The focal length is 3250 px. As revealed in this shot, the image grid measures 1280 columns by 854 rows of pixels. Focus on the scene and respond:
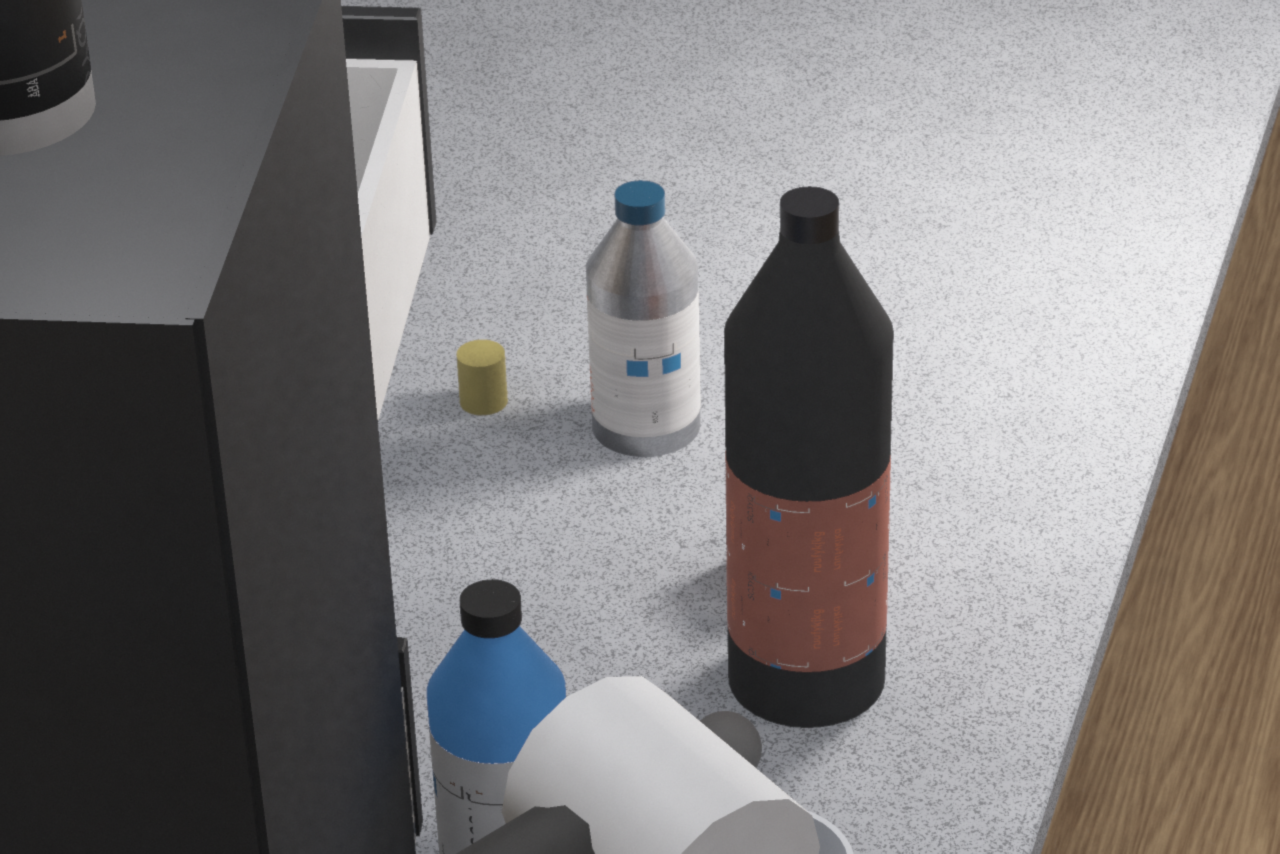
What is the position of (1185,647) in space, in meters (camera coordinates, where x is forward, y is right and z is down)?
(3.167, 0.531, 0.215)

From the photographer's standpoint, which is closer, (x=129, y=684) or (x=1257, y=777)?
(x=129, y=684)

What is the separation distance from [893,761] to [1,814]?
62.4 centimetres

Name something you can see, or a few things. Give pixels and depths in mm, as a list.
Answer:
- cylinder (482, 377): 2018 mm

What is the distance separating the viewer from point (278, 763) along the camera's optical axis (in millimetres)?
1287

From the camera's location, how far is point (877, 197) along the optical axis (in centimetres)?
223.4

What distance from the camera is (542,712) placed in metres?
1.594

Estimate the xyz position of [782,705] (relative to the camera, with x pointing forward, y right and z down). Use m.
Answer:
(1.779, 0.078, 0.152)

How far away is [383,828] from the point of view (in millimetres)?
1538

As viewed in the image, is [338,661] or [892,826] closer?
[338,661]

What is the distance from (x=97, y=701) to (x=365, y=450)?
9.99 inches

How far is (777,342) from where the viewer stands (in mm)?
1652

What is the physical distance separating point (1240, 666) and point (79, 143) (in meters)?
2.096

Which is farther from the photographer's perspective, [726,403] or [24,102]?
[726,403]

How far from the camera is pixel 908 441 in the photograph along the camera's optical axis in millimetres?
2001

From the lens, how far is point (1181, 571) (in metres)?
3.264

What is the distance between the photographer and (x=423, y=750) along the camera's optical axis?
5.833ft

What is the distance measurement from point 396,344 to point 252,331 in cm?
38.5
